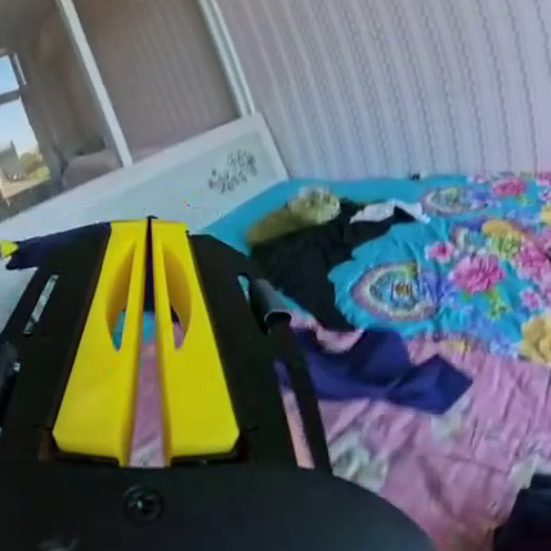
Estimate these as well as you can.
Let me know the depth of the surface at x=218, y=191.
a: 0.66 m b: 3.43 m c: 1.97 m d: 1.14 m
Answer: c
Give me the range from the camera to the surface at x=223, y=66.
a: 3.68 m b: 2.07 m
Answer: b
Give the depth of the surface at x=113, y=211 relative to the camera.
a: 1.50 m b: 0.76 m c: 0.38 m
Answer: a
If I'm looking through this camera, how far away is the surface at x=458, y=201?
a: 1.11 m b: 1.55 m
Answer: b
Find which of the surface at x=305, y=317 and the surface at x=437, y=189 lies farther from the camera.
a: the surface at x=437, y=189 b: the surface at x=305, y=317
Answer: a
